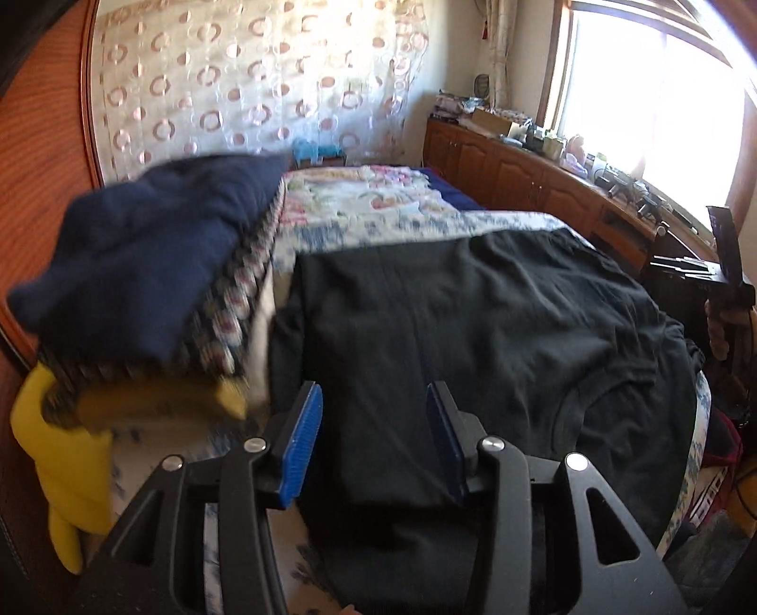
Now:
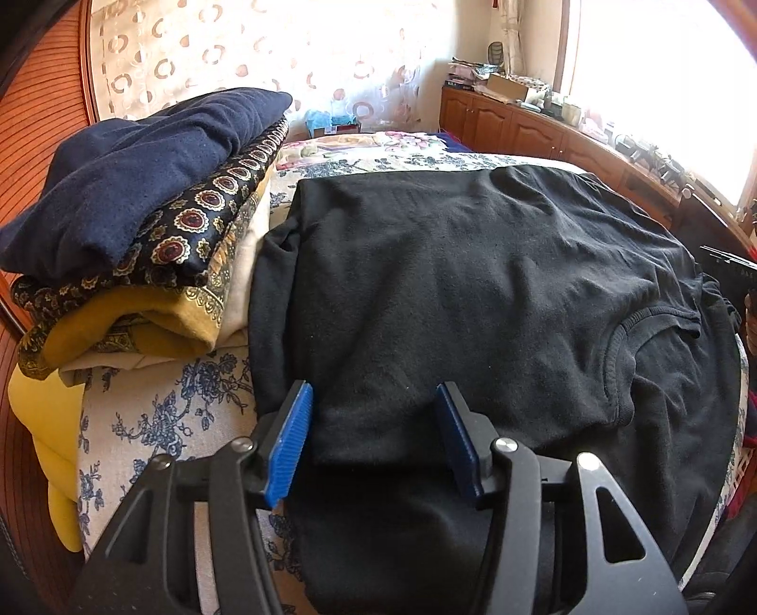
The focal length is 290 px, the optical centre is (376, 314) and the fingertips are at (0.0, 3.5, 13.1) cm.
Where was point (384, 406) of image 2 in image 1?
[381, 458]
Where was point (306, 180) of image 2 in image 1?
[306, 256]
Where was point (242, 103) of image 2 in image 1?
[249, 180]
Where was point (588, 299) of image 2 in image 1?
[545, 370]
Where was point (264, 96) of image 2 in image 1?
[267, 167]
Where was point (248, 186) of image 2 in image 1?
[261, 275]
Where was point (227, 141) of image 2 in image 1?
[239, 225]
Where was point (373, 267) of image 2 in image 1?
[369, 348]
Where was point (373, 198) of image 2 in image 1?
[366, 276]
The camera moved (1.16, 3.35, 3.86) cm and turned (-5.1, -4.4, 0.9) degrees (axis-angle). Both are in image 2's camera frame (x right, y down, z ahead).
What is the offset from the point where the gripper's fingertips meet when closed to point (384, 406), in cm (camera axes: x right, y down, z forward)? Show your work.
Match in image 1: (381, 458)
Lens distortion: too large to triangulate
Estimated depth ≈ 11.0 cm
Right of the camera = (x - centre x) * depth / focal length = (384 - 376) * 11.0 / 290 = 0.3 cm
Down from the camera = (y - centre y) * depth / focal length = (406 - 314) * 11.0 / 290 = 3.5 cm
From the fingertips = (right, down, depth) - fingertips = (0.3, 3.5, 11.0) - (0.0, 3.5, 13.1) = (0.3, 0.0, -2.1) cm
Between the fingers? yes
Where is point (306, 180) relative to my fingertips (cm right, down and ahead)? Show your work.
Match in image 1: (306, 256)
Lens distortion: too large to triangulate
Estimated depth ≈ 22.7 cm
Right of the camera ≈ -6.1 cm
Down from the camera ≈ -11.5 cm
From the fingertips = (right, down, depth) - fingertips = (-6.1, -11.5, 22.7) - (0.0, 3.5, 13.1) = (-6.1, -15.0, 9.6) cm
Between the fingers? no
